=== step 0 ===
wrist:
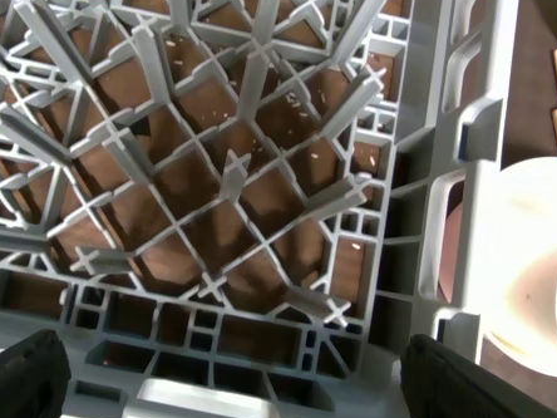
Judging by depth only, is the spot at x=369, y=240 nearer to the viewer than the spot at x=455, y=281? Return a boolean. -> False
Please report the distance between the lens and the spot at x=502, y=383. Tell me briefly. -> It's 2.9 in away.
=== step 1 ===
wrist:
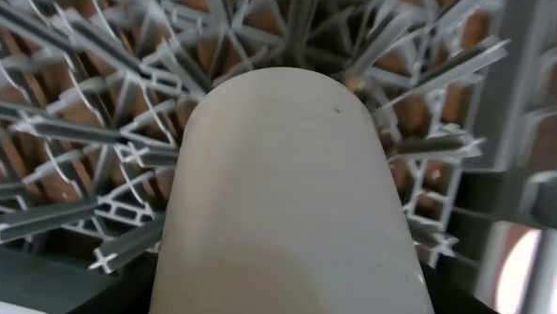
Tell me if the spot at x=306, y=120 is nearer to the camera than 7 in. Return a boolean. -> True
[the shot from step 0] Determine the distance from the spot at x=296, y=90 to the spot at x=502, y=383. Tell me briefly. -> Roughly 8.8 in.
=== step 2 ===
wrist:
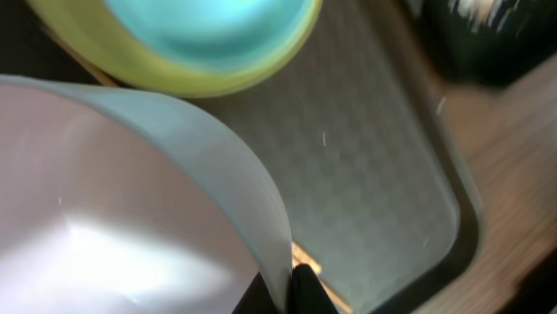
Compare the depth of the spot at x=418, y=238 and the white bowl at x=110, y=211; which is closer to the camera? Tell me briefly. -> That's the white bowl at x=110, y=211.
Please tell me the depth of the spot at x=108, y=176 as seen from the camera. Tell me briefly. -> Maybe 4.7 in.
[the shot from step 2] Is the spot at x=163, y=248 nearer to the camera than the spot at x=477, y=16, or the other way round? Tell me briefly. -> The spot at x=163, y=248 is closer.
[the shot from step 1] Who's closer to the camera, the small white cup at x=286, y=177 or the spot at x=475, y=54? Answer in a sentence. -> It looks like the small white cup at x=286, y=177 is nearer.
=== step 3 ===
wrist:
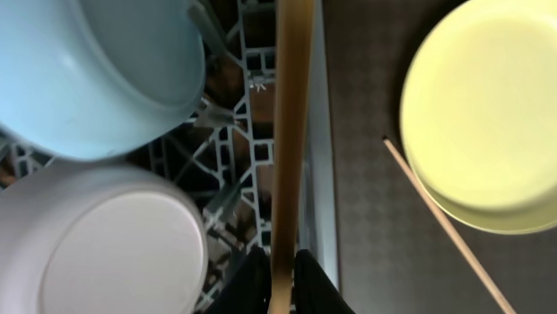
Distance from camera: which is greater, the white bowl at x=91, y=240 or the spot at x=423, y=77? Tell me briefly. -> That's the spot at x=423, y=77.
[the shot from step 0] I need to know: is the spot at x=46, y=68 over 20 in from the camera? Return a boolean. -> False
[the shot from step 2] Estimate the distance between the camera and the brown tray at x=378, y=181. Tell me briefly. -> Close to 10.5 in.
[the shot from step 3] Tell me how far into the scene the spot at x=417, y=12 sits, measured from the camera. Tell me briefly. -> I'd estimate 9.0 in.
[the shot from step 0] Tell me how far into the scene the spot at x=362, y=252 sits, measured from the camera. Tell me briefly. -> About 10.6 in.
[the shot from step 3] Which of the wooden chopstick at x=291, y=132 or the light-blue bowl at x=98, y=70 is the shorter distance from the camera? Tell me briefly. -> The wooden chopstick, I think.
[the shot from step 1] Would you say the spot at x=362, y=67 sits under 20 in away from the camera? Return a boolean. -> True
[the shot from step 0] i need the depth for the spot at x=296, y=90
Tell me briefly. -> 10.5 in from the camera.
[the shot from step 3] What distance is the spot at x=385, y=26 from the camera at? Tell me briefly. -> Approximately 9.0 in.
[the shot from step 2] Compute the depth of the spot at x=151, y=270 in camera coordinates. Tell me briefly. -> Its depth is about 4.9 in.
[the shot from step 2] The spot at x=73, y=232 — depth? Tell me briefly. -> About 4.8 in.
